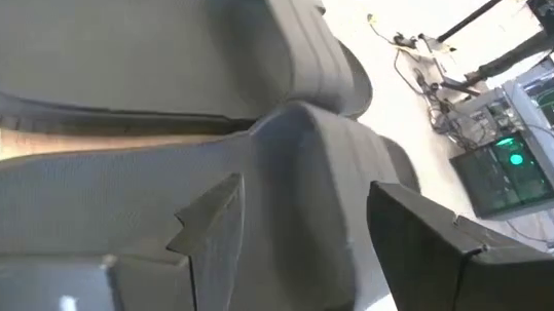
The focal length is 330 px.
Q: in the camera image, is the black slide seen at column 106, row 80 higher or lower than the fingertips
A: higher
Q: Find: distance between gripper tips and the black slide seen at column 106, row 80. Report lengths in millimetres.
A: 91 mm
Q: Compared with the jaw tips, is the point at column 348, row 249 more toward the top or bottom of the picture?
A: bottom
